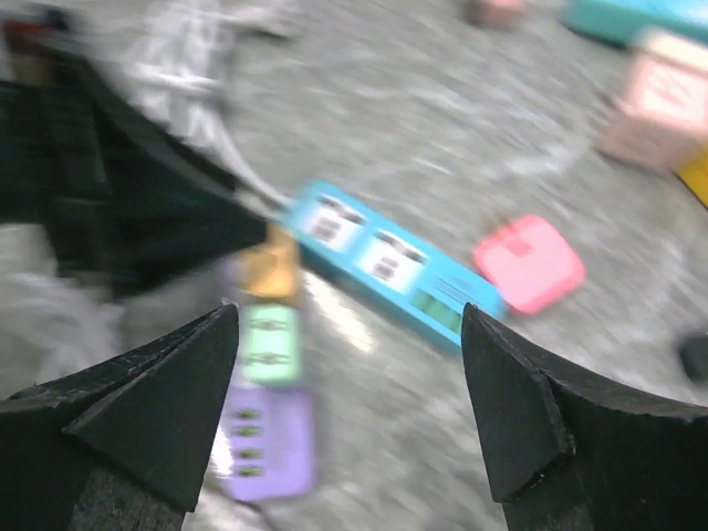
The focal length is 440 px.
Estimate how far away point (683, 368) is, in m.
0.305
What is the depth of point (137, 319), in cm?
30.7
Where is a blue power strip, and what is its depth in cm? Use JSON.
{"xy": [352, 246], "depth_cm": 29.8}
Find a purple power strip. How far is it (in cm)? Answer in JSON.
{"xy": [271, 423], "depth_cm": 25.7}
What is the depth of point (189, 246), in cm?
19.8
